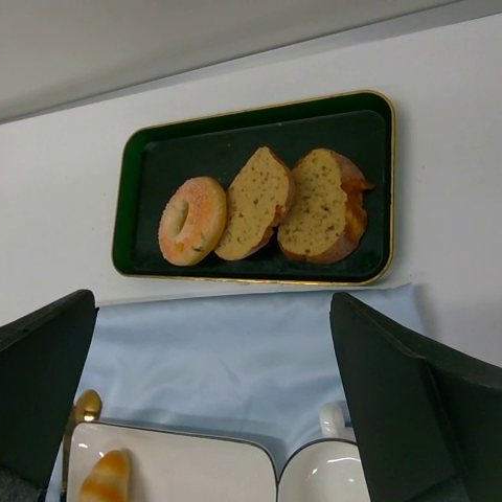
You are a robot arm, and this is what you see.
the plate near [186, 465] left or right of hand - left
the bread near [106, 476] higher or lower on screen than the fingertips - lower
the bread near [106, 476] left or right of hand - left
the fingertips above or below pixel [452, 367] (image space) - above
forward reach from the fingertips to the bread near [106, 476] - 0.3 inches
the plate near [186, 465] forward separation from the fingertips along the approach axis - 0.5 inches
